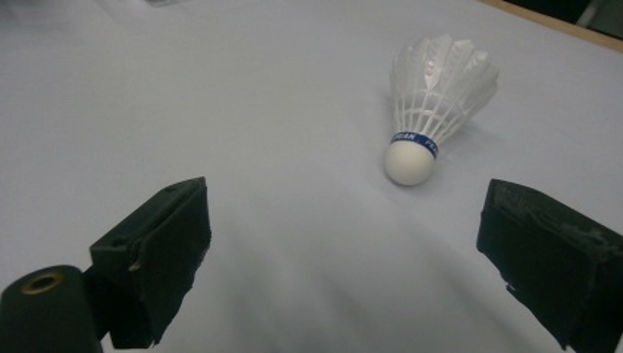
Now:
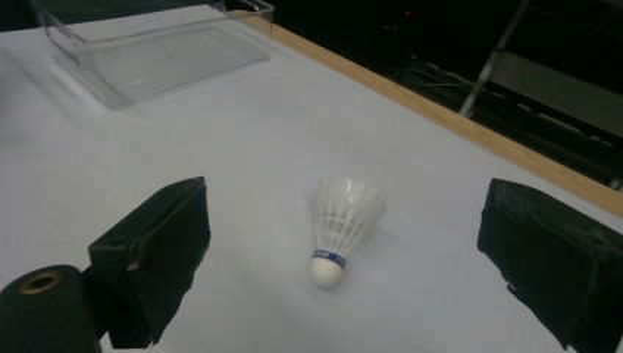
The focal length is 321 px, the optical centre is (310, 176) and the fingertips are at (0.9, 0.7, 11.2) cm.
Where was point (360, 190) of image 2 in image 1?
[463, 50]
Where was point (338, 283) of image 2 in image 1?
[427, 177]
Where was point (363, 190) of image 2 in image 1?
[468, 50]
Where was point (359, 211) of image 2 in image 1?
[460, 80]
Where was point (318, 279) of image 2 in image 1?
[398, 172]
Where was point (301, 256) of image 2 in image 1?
[373, 152]
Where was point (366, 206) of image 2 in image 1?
[471, 74]
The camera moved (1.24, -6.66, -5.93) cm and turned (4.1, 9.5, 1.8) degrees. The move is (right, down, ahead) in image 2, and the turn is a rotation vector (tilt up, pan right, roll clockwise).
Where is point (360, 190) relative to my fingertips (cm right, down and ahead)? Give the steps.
Match in image 1: (463, 50)
Lens distortion: small
With the camera's turn undone = (463, 50) rotated by (-4.1, -9.5, -1.8) degrees = (396, 79)
Shift in y = 79 - 190 = -111 px
Pixels from centre = 79 - 176 = -97 px
Depth = (focal length * move down - pixels from centre * move ahead) / shift = (321 * (-6.66) - (-97) * (-5.93)) / (-111) = (-2137.86 - 575.21) / (-111) = -2713.07 / (-111) = 24.4 cm
Right of the camera = (x - centre x) * depth / focal length = (360 - 310) * 24.4 / 321 = 3.8 cm
Down from the camera = (y - centre y) * depth / focal length = (190 - 176) * 24.4 / 321 = 1.1 cm
Offset = (right, down, depth) - fingertips = (3.8, 1.1, 24.4) - (0.9, 0.7, 11.2) = (2.9, 0.4, 13.2) cm
If I closed now, would that point be between the fingertips? no
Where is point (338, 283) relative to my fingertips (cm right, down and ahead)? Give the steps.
Match in image 1: (427, 177)
Lens distortion: small
With the camera's turn undone = (427, 177) rotated by (-4.1, -9.5, -1.8) degrees = (370, 197)
Shift in y = 197 - 283 = -86 px
Pixels from centre = 197 - 176 = 21 px
Depth = (focal length * move down - pixels from centre * move ahead) / shift = (321 * (-6.66) - 21 * (-5.93)) / (-86) = (-2137.86 - (-124.53)) / (-86) = -2013.33 / (-86) = 23.4 cm
Right of the camera = (x - centre x) * depth / focal length = (338 - 310) * 23.4 / 321 = 2.0 cm
Down from the camera = (y - centre y) * depth / focal length = (283 - 176) * 23.4 / 321 = 7.8 cm
Offset = (right, down, depth) - fingertips = (2.0, 7.8, 23.4) - (0.9, 0.7, 11.2) = (1.1, 7.1, 12.2) cm
If I closed now, would that point be between the fingertips? no
